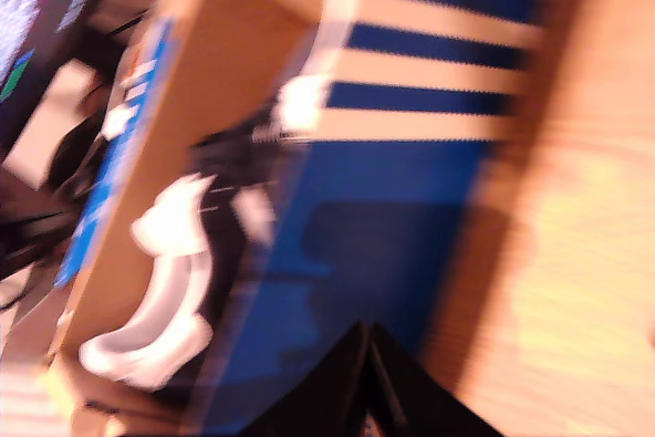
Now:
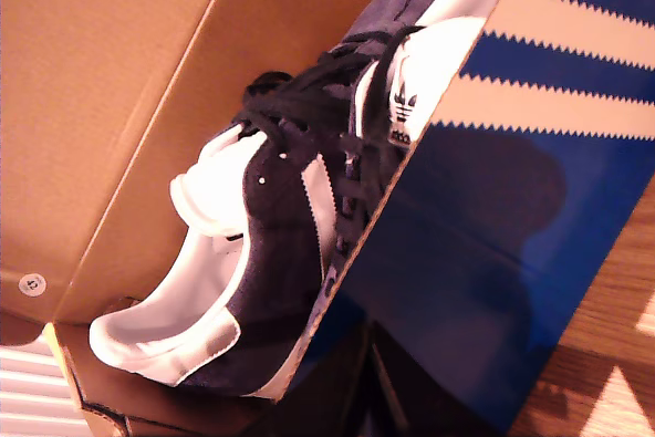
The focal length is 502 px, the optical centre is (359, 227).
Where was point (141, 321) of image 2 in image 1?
[124, 339]
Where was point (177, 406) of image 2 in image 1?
[157, 403]
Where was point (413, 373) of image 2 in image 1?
on the gripper
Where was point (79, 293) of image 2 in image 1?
[75, 327]
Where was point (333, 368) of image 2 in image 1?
on the gripper
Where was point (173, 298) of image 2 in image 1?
[150, 319]
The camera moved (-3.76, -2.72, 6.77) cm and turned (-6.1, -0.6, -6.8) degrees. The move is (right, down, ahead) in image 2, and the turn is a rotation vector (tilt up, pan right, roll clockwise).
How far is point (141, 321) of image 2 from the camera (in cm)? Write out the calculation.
In image 1: (124, 339)
Lens distortion: small
Without the rotation = (124, 339) rotated by (6.1, 0.6, 6.8) degrees = (126, 256)
Disparity in y = 256 - 321 = -65 px
Pixels from centre = 256 - 227 = 29 px
Depth = (focal length · move down - pixels from centre · move ahead) / disparity = (502 · (-2.72) - 29 · 6.77) / (-65) = (-1365.44 - 196.33) / (-65) = -1561.77 / (-65) = 24.0 cm
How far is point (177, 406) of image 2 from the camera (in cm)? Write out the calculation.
In image 1: (157, 403)
Lens distortion: small
Without the rotation = (157, 403) rotated by (6.1, 0.6, 6.8) degrees = (153, 321)
Disparity in y = 321 - 406 = -85 px
Pixels from centre = 321 - 227 = 94 px
Depth = (focal length · move down - pixels from centre · move ahead) / disparity = (502 · (-2.72) - 94 · 6.77) / (-85) = (-1365.44 - 636.38) / (-85) = -2001.82 / (-85) = 23.6 cm
